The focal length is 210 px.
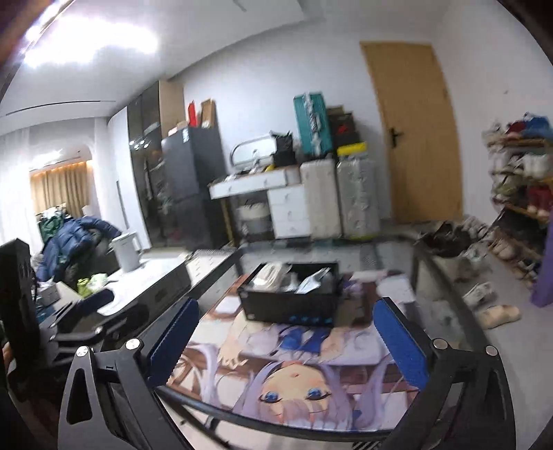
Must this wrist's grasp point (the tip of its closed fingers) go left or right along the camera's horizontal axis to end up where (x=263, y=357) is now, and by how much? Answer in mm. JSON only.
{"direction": "left", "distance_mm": 38}

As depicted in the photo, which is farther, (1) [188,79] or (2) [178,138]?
(1) [188,79]

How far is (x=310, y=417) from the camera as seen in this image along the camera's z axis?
185 mm

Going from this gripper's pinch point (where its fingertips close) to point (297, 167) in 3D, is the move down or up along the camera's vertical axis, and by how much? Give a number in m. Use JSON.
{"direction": "up", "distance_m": 0.688}

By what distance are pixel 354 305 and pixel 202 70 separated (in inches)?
127.84

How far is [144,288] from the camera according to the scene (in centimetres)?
79.8

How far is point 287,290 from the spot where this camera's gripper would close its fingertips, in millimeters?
247

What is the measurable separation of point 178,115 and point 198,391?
306.0cm

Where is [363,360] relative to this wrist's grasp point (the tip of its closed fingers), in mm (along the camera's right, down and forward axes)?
(109, 137, 126)

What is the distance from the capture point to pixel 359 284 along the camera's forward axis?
0.452 meters

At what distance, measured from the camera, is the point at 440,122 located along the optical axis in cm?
157.8

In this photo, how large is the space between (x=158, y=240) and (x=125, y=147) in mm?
1523

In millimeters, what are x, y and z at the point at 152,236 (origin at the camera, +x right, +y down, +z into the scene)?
(-1952, -52, 2659)

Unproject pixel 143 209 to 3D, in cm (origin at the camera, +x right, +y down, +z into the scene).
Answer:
(-207.1, -43.6, 253.9)

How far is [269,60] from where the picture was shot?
184.7 cm

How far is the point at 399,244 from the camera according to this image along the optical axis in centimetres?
65.8

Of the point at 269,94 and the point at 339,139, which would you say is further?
the point at 269,94

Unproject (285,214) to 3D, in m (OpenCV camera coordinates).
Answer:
(-0.013, -0.239, 1.975)

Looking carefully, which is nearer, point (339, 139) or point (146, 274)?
point (146, 274)

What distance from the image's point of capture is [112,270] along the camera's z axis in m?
1.282

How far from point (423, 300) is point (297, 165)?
169.7cm

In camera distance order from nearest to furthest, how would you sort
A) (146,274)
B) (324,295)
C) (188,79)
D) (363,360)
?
(363,360) < (324,295) < (146,274) < (188,79)

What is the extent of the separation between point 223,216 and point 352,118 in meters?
1.722

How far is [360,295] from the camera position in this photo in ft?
1.358

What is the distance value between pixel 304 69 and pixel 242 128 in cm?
102.8

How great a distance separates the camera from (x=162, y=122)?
2.006 meters

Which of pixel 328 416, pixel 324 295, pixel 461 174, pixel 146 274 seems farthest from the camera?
pixel 461 174
